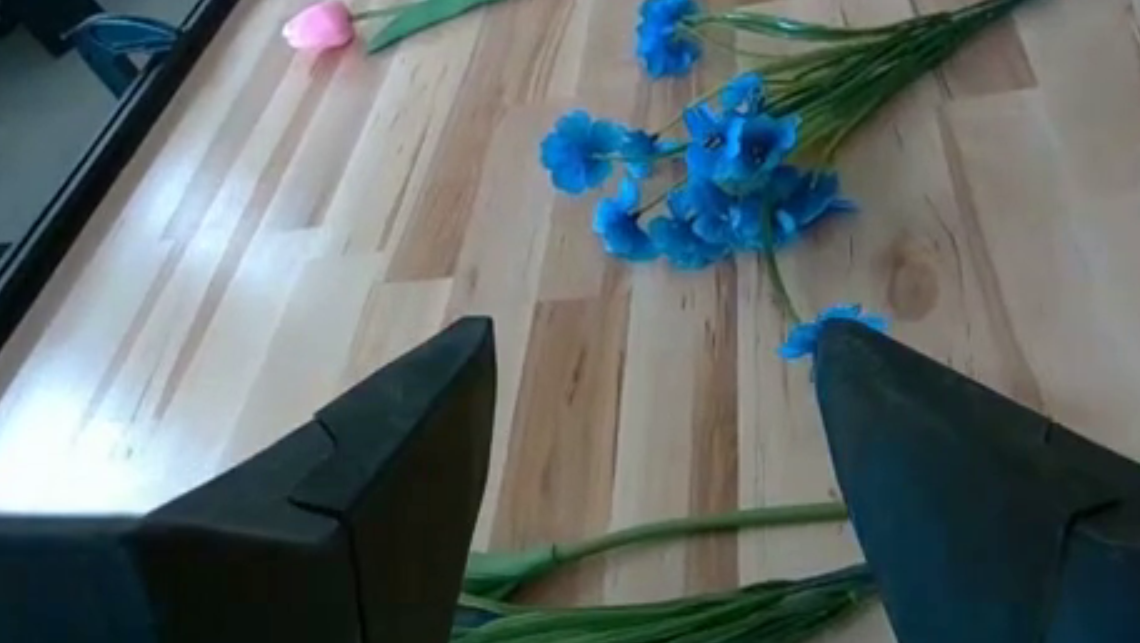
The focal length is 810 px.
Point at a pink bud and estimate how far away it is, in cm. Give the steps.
Pixel: (318, 28)
Endpoints: (288, 25), (351, 25)
Apparent size = 351 − 288 = 63 px
Real size ≈ 4.3 cm
Distance from the camera = focal length × real size / apparent size = 810 × 4.3 / 63 = 55.3 cm
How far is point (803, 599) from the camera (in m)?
0.240
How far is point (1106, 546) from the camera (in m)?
0.056
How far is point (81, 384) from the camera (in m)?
0.410
